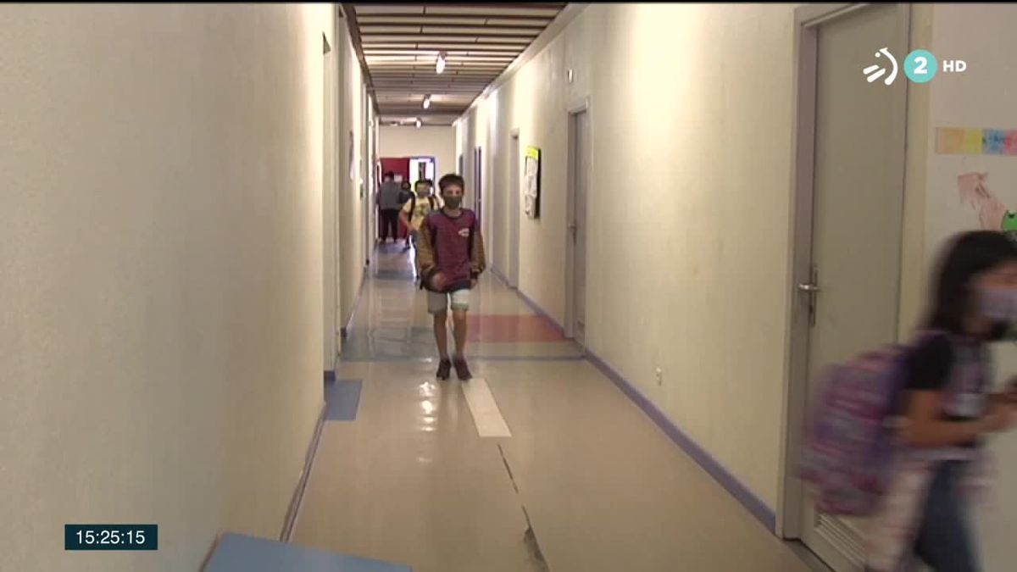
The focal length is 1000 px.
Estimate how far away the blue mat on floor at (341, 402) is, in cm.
619.3
